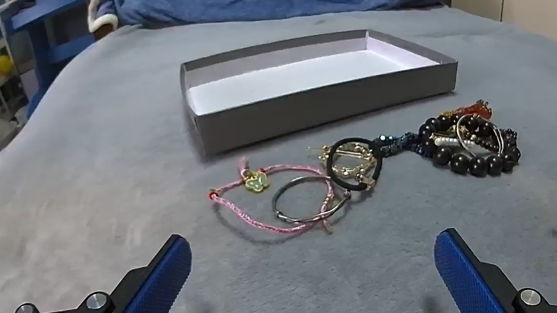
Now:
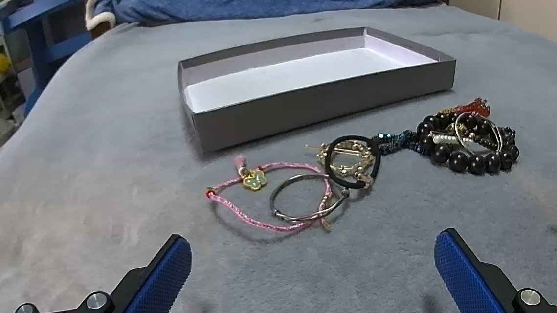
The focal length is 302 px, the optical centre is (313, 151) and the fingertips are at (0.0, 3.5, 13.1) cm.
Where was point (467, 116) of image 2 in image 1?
[468, 118]
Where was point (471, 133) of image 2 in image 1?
[472, 135]
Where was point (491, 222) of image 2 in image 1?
[492, 224]
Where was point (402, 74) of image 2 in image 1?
[404, 76]
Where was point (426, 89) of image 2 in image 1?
[428, 91]
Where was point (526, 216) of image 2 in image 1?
[528, 217]
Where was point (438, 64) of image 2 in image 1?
[440, 66]
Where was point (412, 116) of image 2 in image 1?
[414, 118]
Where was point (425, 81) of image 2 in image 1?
[427, 83]
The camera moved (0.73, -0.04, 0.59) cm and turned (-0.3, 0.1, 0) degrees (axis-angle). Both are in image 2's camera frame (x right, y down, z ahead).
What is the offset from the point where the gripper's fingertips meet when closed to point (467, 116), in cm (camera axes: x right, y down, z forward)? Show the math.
Match in image 1: (468, 118)
Lens distortion: too large to triangulate
Depth ≈ 23.4 cm
Right of the camera ≈ 13.2 cm
Down from the camera ≈ -3.0 cm
From the fingertips = (right, down, depth) − fingertips = (13.2, -3.0, 23.4) − (0.0, 3.5, 13.1) = (13.2, -6.5, 10.3) cm
Between the fingers? no
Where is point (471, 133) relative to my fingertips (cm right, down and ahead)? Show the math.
Match in image 1: (472, 135)
Lens distortion: too large to triangulate
Depth ≈ 21.6 cm
Right of the camera ≈ 12.5 cm
Down from the camera ≈ -1.4 cm
From the fingertips = (right, down, depth) − fingertips = (12.5, -1.4, 21.6) − (0.0, 3.5, 13.1) = (12.5, -4.9, 8.5) cm
Between the fingers? no
